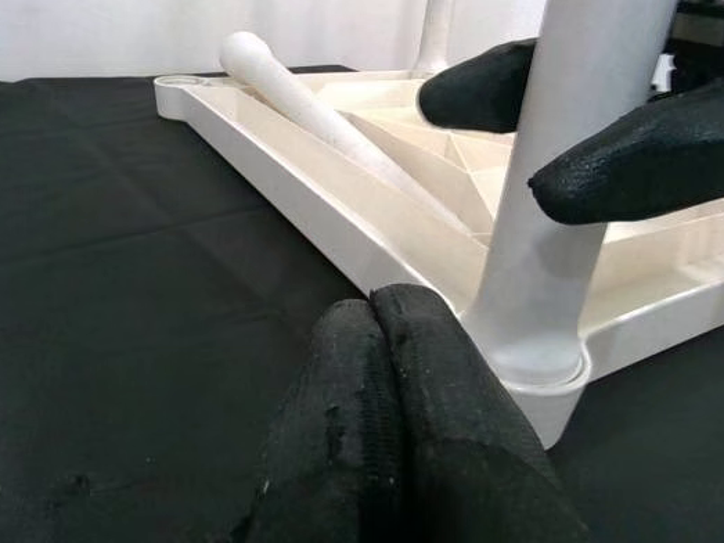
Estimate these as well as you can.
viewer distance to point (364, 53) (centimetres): 90.3
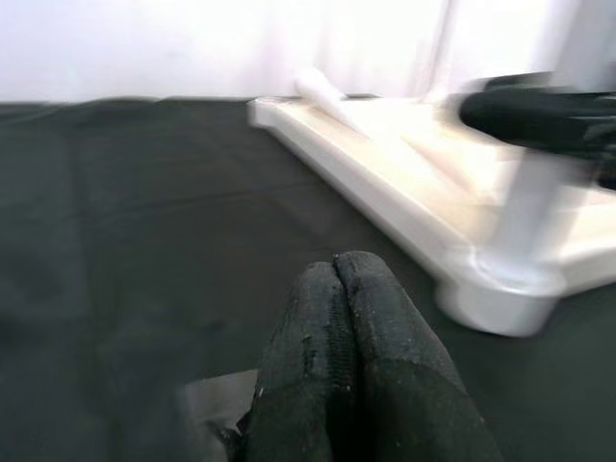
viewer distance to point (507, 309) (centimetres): 23.6
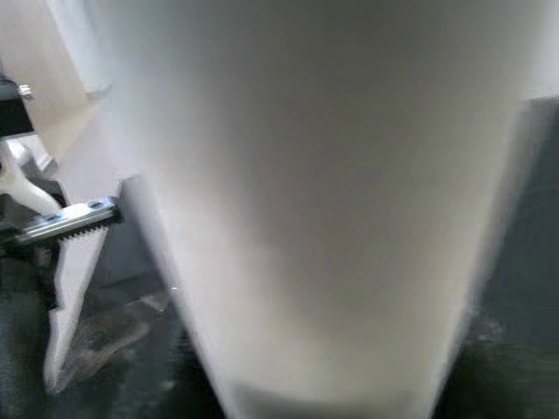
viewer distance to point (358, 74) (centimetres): 3.6
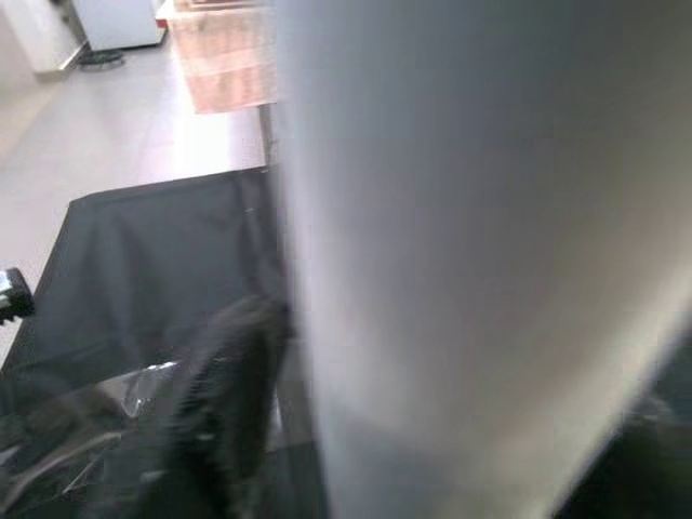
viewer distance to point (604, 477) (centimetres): 6.2
